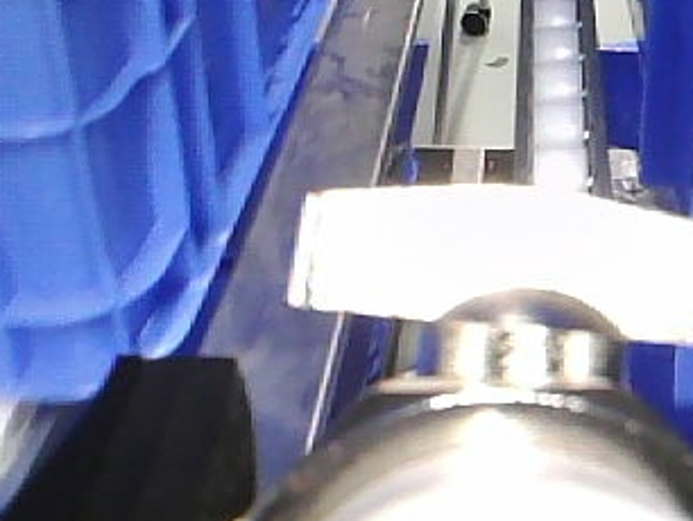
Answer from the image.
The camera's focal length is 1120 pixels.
farther of the point at [540, 12] and the point at [386, 214]	point at [540, 12]
est. distance the point at [565, 80] to the point at [245, 44] (centimeters)	12.8
depth of the point at [16, 297] (centimeters)	32.4
